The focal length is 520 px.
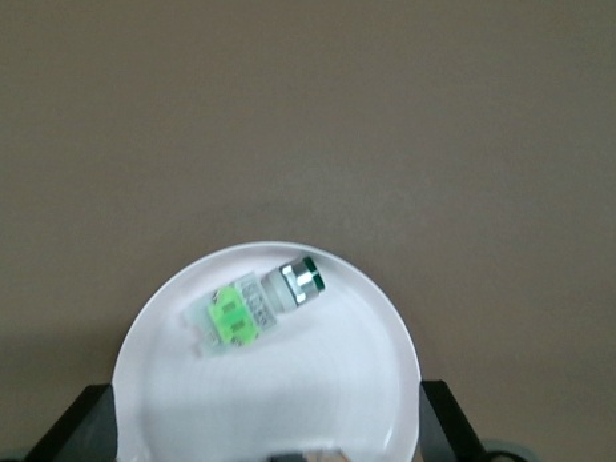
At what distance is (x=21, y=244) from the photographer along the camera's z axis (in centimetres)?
31.5

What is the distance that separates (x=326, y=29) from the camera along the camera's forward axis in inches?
13.69

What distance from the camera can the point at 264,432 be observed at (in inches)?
12.67

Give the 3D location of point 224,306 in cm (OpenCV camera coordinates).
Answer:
(-4.8, 4.3, 29.8)

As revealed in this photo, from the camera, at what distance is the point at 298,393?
0.326 metres

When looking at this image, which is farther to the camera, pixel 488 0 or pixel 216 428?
pixel 488 0

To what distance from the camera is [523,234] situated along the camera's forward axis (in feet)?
1.155

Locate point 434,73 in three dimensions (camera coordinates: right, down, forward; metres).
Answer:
(0.088, -0.110, 0.354)

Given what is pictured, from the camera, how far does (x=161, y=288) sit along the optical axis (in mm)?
303

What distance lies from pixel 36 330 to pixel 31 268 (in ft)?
0.125

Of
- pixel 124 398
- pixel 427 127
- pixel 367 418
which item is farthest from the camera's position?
pixel 427 127

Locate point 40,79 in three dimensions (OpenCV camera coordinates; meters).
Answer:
(-0.173, -0.098, 0.323)

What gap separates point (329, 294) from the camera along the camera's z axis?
0.329 meters

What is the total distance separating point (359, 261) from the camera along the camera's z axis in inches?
13.30

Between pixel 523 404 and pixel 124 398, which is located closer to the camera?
pixel 124 398

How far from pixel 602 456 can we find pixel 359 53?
0.312m

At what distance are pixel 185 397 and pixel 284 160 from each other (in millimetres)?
160

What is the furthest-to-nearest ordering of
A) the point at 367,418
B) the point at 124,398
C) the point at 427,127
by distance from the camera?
the point at 427,127 → the point at 367,418 → the point at 124,398

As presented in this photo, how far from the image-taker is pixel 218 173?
0.332 metres

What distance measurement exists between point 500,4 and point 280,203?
0.216 m

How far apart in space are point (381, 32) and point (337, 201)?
0.405ft

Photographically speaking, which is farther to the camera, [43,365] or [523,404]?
[523,404]

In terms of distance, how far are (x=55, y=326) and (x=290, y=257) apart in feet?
0.491
